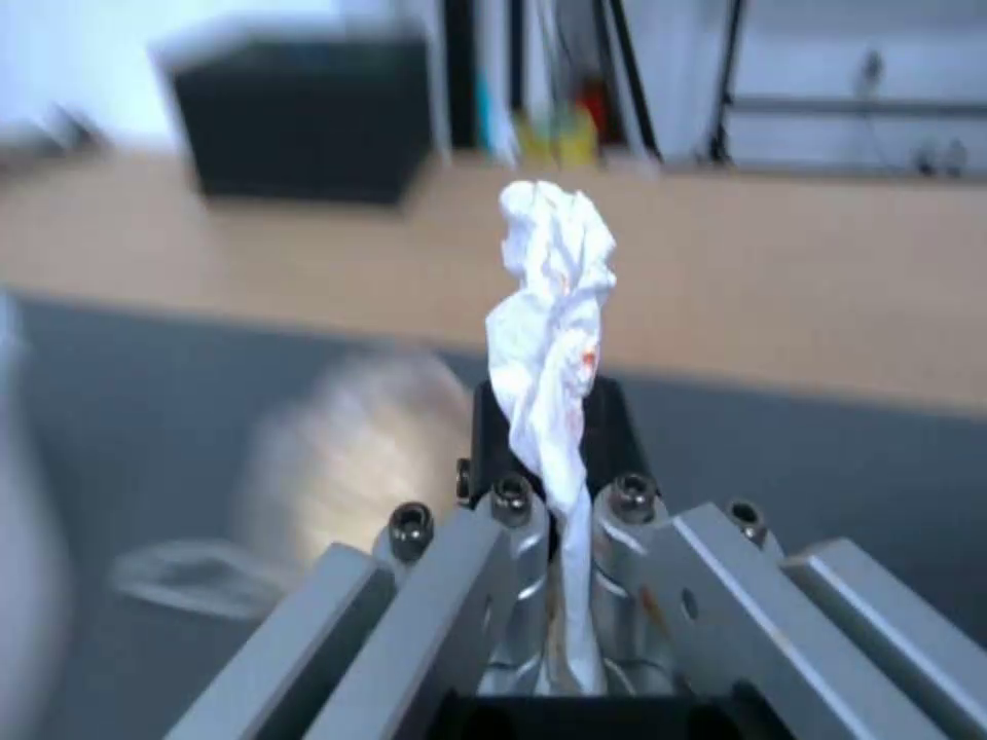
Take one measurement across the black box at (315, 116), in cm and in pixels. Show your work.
Physical size: about 20.5 cm
Edge pixels: (184, 119), (429, 115)
Size in pixels = sqrt((429 - 184)^2 + (119 - 115)^2) = 245 px
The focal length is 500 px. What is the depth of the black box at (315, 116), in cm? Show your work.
Distance = focal length * physical size / size in pixels = 500 * 20.5 / 245 = 41.8 cm
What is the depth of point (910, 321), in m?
0.301
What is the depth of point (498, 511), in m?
0.094
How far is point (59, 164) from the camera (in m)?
0.500
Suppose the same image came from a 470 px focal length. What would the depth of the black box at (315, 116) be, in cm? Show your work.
Distance = focal length * physical size / size in pixels = 470 * 20.5 / 245 = 39.3 cm
